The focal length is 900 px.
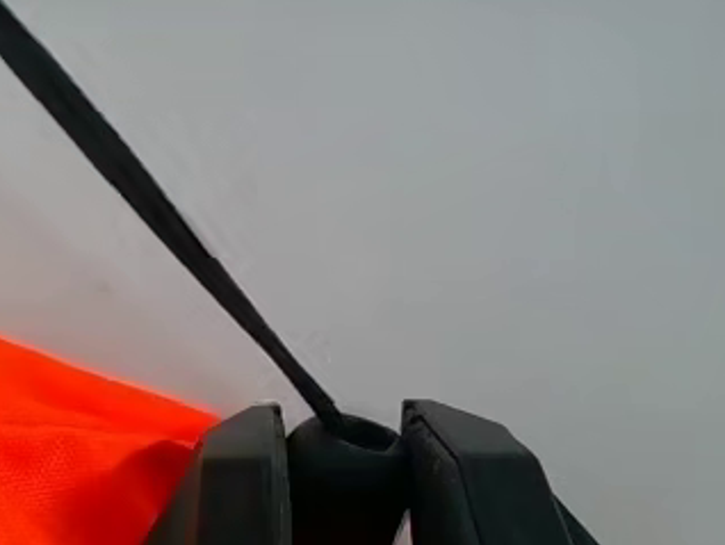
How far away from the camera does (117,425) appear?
0.334ft

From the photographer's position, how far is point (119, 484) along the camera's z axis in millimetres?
91

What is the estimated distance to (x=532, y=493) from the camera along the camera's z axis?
0.08 metres

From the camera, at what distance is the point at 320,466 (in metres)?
0.09

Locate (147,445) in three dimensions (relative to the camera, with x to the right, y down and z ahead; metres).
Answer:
(-0.023, 0.018, 0.094)

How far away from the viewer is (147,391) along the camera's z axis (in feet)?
0.35

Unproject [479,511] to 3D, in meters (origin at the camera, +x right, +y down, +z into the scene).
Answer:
(0.009, 0.019, 0.073)

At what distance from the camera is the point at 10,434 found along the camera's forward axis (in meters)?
0.09

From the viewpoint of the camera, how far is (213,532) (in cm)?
7.0

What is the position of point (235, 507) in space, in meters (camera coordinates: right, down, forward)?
(-0.010, 0.019, 0.073)

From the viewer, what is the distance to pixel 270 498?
0.07m

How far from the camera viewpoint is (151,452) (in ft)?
0.31
